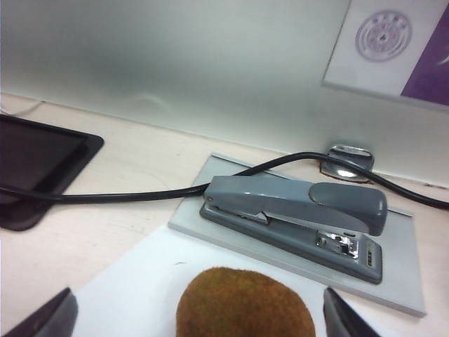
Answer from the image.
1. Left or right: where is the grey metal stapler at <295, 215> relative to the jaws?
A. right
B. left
A
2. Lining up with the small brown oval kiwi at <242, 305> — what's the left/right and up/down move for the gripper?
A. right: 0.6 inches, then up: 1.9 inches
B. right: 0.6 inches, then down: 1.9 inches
B
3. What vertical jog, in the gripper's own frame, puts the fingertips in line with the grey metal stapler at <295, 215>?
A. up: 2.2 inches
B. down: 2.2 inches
B
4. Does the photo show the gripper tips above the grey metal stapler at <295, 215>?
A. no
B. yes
A
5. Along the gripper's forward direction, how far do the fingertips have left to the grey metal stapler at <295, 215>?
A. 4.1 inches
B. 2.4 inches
A
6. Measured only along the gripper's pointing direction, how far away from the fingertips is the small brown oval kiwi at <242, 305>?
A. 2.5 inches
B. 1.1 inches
B
